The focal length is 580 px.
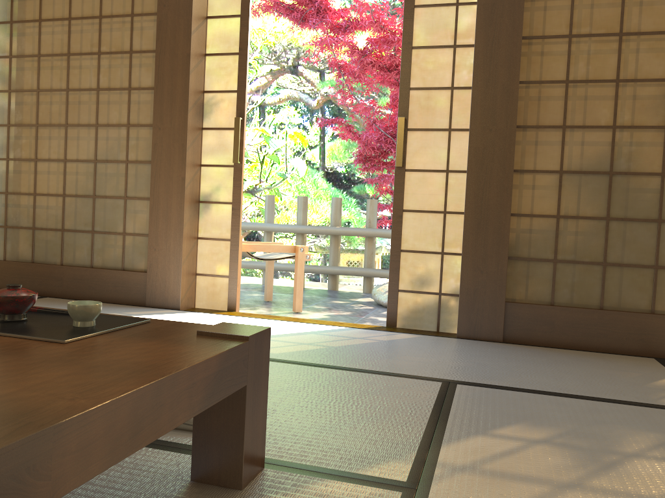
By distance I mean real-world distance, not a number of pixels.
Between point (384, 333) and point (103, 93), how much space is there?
2561 millimetres

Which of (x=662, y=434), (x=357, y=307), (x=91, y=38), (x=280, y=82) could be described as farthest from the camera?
(x=280, y=82)

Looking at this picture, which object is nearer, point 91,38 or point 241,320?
point 241,320

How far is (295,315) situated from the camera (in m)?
4.49

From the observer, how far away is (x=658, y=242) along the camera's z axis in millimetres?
3089

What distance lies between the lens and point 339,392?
2088mm

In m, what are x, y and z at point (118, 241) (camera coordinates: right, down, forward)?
(-1.49, -0.05, 4.01)

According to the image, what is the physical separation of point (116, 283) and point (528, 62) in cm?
299

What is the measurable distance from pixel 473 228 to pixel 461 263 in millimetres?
210

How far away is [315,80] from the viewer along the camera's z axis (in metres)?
9.76

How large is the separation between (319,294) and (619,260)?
3268mm

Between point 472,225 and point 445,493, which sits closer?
point 445,493

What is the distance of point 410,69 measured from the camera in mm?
3530

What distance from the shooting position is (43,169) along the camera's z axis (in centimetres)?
417

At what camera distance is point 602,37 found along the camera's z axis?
10.3 feet

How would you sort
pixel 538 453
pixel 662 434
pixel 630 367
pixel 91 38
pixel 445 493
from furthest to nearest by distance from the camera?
pixel 91 38
pixel 630 367
pixel 662 434
pixel 538 453
pixel 445 493

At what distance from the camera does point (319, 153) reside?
9816 millimetres

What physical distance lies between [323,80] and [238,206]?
6.46 metres

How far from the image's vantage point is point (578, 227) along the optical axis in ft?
10.5

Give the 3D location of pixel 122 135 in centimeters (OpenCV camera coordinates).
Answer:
(-145, -78, 398)

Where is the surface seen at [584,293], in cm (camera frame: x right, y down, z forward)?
(140, 25, 320)

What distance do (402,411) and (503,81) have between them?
209 centimetres

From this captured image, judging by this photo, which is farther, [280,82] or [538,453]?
[280,82]
